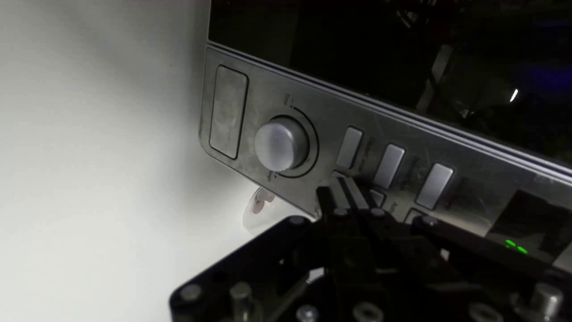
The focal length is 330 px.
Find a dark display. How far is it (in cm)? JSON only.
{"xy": [527, 219], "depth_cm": 12.5}
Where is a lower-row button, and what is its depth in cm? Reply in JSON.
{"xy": [338, 173], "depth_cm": 16.7}
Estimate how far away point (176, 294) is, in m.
0.085
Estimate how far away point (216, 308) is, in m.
0.082
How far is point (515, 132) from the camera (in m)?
0.120
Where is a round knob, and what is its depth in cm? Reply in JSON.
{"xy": [279, 145], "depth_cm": 17.2}
